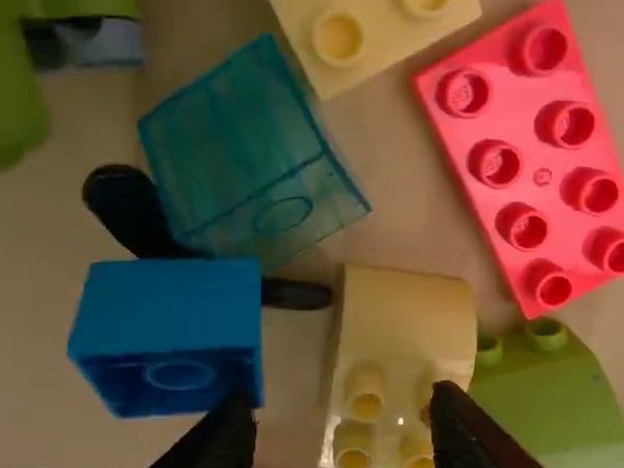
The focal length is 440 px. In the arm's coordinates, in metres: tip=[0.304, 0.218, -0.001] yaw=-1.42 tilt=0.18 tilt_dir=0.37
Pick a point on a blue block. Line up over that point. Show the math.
Blue block: pixel (168, 332)
Spot straight below the gripper: (343, 408)
Offset right in the picture ≈ -0.031 m
Offset up in the picture ≈ 0.023 m
Picture right, in the arm's axes = (cos(yaw), sin(yaw)) = (cos(-1.42), sin(-1.42)) = (0.150, -0.989)
Picture up, in the arm's axes = (-sin(yaw), cos(yaw)) = (0.989, 0.150)
Move = offset right × picture right + offset up × picture up = -0.031 × (0.150, -0.989) + 0.023 × (0.989, 0.150) = (0.018, 0.034) m
Goal = tip + move = (0.304, 0.218) + (0.018, 0.034) = (0.322, 0.252) m
Distance to move = √(0.018² + 0.034²) = 0.038 m
Lined up to begin with (within 0.02 m)? 0.038 ≥ 0.02, so no
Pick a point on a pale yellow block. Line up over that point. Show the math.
Pale yellow block: pixel (409, 326)
Spot straight below the gripper: (343, 408)
Offset right in the picture ≈ 0.015 m
Offset up in the picture ≈ 0.017 m
Picture right, in the arm's axes = (cos(yaw), sin(yaw)) = (cos(-1.42), sin(-1.42)) = (0.150, -0.989)
Picture up, in the arm's axes = (-sin(yaw), cos(yaw)) = (0.989, 0.150)
Move = offset right × picture right + offset up × picture up = 0.015 × (0.150, -0.989) + 0.017 × (0.989, 0.150) = (0.019, -0.012) m
Goal = tip + move = (0.304, 0.218) + (0.019, -0.012) = (0.323, 0.206) m
Distance to move = √(0.019² + (-0.012)²) = 0.022 m
Lined up to begin with (within 0.02 m)? 0.022 ≥ 0.02, so no
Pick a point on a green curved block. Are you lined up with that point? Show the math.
Green curved block: pixel (565, 408)
Spot straight below the gripper: (343, 408)
Offset right in the picture ≈ 0.051 m
Offset up in the picture ≈ -0.003 m
Picture right, in the arm's axes = (cos(yaw), sin(yaw)) = (cos(-1.42), sin(-1.42)) = (0.150, -0.989)
Picture up, in the arm's axes = (-sin(yaw), cos(yaw)) = (0.989, 0.150)
Move = offset right × picture right + offset up × picture up = 0.051 × (0.150, -0.989) + (-0.003) × (0.989, 0.150) = (0.005, -0.051) m
Goal = tip + move = (0.304, 0.218) + (0.005, -0.051) = (0.309, 0.167) m
Distance to move = √(0.005² + (-0.051)²) = 0.051 m
Lined up (within 0.02 m)? 0.051 ≥ 0.02, so no
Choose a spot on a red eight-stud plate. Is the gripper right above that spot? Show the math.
Red eight-stud plate: pixel (539, 158)
Spot straight below the gripper: (343, 408)
Offset right in the picture ≈ 0.041 m
Offset up in the picture ≈ 0.052 m
Picture right, in the arm's axes = (cos(yaw), sin(yaw)) = (cos(-1.42), sin(-1.42)) = (0.150, -0.989)
Picture up, in the arm's axes = (-sin(yaw), cos(yaw)) = (0.989, 0.150)
Move = offset right × picture right + offset up × picture up = 0.041 × (0.150, -0.989) + 0.052 × (0.989, 0.150) = (0.058, -0.033) m
Goal = tip + move = (0.304, 0.218) + (0.058, -0.033) = (0.362, 0.185) m
Distance to move = √(0.058² + (-0.033)²) = 0.067 m
Lined up (within 0.02 m)? 0.067 ≥ 0.02, so no
